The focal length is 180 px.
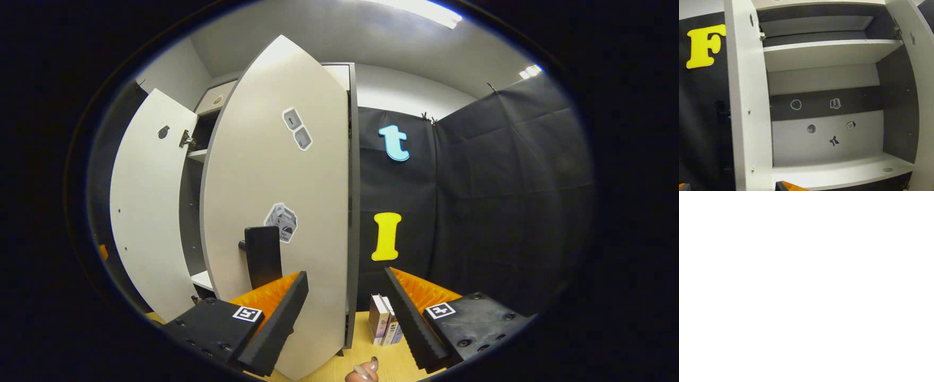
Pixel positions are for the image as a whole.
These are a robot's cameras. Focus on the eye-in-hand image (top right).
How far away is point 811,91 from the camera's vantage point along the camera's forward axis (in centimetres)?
76.4

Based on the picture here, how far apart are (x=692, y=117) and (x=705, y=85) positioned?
243 millimetres

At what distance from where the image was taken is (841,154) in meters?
0.741

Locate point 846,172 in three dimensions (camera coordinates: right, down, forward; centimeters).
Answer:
(17.0, 29.5, 57.2)

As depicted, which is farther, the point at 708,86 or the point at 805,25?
the point at 708,86

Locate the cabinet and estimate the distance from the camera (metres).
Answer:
(829, 83), 0.776 metres

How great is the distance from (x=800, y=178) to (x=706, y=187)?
724 millimetres

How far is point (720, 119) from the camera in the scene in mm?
917

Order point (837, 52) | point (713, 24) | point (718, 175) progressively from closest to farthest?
1. point (837, 52)
2. point (718, 175)
3. point (713, 24)

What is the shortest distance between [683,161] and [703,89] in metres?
0.549

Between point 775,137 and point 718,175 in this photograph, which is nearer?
point 775,137

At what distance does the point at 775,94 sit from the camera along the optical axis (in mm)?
747

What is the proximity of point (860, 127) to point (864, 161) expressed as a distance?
0.553ft

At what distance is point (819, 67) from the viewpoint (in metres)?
0.781

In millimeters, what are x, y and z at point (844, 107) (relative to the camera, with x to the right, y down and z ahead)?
(170, 56, 766)

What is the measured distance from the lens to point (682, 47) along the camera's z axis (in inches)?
36.31

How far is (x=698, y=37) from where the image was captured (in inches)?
37.68

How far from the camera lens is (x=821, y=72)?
2.559 ft
